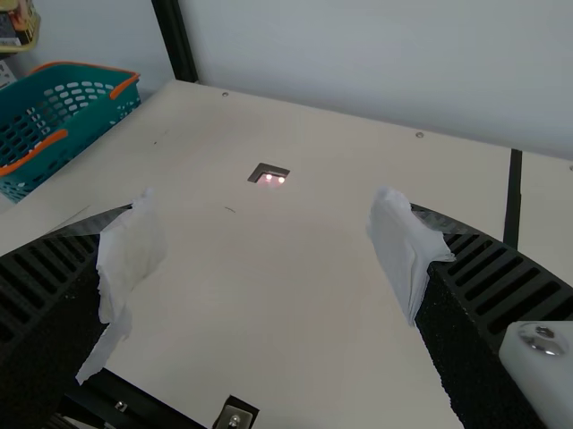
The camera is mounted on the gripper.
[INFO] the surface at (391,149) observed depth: 0.649 meters
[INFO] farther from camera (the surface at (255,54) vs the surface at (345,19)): The surface at (255,54)
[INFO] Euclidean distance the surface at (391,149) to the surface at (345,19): 0.257 meters
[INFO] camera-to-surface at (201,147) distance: 0.697 meters
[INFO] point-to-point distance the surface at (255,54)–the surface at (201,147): 0.259 meters
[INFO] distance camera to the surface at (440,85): 0.652 meters
